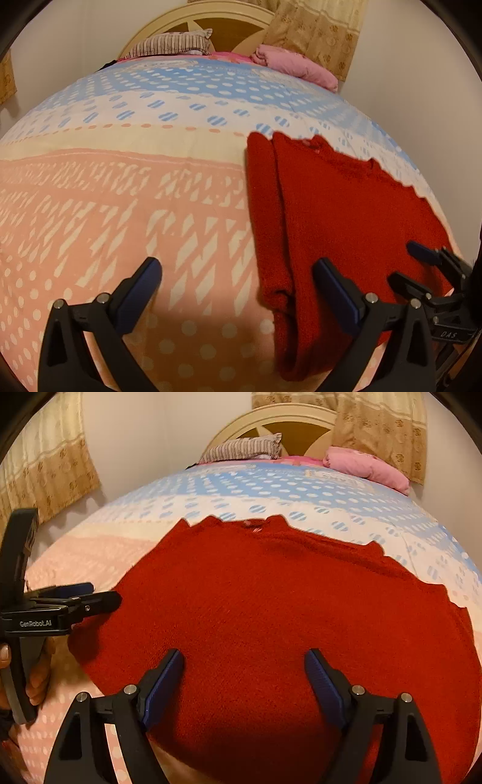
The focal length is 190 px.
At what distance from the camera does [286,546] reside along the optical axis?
0.678 feet

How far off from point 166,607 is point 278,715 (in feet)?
0.393

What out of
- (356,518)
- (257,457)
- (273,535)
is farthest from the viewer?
(257,457)

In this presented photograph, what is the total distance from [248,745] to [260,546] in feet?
0.623

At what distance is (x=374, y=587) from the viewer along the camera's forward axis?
16.0cm

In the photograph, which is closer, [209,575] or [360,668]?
[360,668]

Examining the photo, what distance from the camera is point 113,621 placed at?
0.453 ft

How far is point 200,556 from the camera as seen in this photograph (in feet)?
0.658

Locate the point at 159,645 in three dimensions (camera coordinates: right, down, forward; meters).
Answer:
(-0.060, 0.041, 0.123)

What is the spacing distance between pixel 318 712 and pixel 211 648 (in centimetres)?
8.1

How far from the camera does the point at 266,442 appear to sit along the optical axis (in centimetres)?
111.3

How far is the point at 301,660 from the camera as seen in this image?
0.112 meters

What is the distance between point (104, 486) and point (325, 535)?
1878 millimetres

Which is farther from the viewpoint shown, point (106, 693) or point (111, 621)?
point (111, 621)

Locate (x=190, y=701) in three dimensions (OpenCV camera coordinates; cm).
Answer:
(-3.1, 6.7, 9.4)

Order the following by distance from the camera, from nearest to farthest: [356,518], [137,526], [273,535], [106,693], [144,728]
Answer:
1. [144,728]
2. [106,693]
3. [273,535]
4. [356,518]
5. [137,526]

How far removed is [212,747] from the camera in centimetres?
7.4

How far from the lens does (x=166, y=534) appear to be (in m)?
0.237

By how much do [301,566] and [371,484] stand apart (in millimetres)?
863

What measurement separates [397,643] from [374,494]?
65.1 cm

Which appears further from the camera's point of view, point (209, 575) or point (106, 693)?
point (209, 575)

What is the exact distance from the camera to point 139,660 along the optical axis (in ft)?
0.370

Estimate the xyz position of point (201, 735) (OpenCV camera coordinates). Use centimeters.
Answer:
(-2.2, 8.1, 7.9)
